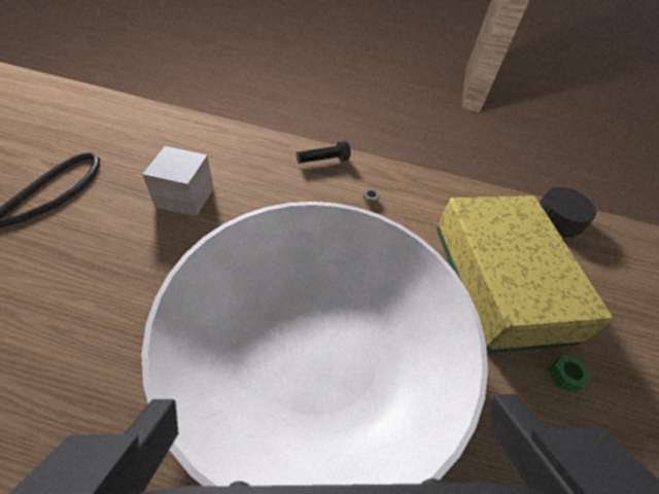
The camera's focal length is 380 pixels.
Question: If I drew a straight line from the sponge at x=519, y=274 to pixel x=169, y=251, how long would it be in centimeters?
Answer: 25 centimetres

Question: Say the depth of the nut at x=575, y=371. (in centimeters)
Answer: 25 centimetres

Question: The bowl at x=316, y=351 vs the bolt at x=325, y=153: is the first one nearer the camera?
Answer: yes

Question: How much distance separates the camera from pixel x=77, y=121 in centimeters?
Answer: 37 centimetres

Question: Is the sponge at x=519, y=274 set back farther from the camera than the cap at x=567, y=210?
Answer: no

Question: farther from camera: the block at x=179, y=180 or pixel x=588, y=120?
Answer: pixel x=588, y=120

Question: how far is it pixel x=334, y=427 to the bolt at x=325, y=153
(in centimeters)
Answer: 23 centimetres

